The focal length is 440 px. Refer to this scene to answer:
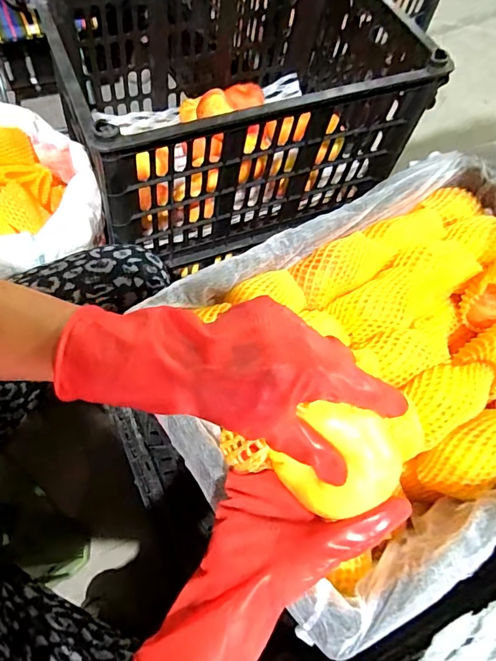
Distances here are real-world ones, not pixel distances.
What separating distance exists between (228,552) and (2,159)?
651 millimetres

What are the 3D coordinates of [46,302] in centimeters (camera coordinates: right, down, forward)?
(-14.0, -2.0, 29.0)

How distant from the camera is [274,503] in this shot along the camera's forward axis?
0.320 metres

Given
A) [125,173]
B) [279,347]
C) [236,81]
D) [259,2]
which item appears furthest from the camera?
[236,81]

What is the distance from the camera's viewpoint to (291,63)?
919 mm

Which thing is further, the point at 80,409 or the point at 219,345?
the point at 80,409

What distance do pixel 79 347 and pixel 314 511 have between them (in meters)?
0.187

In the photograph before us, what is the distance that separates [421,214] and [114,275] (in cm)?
38.6

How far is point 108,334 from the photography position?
259mm

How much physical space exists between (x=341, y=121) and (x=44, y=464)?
78.9 cm

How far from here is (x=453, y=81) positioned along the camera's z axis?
162.5 cm

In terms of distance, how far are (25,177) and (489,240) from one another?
0.650 metres

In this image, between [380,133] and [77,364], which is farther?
[380,133]

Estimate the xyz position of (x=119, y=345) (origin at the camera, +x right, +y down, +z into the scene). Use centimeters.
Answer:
(-7.6, 0.9, 25.2)

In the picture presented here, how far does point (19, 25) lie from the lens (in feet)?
3.279

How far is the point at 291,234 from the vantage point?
1.715ft

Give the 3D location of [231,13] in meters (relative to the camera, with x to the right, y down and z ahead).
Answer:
(-0.033, -0.559, 0.777)

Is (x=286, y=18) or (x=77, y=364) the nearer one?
(x=77, y=364)

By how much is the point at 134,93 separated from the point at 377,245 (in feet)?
1.855

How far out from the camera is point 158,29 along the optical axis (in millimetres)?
728

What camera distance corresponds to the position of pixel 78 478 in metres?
0.837

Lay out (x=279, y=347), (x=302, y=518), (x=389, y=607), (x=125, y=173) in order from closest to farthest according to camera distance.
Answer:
(x=279, y=347) < (x=302, y=518) < (x=389, y=607) < (x=125, y=173)

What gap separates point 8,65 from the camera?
1.347 m
